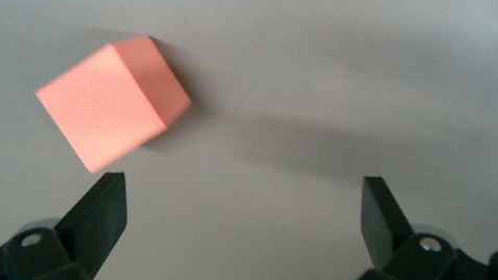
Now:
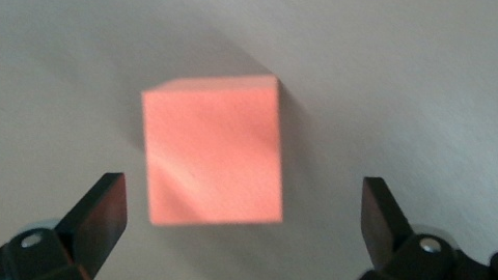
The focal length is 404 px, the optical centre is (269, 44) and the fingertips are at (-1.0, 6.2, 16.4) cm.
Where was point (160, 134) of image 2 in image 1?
[69, 117]
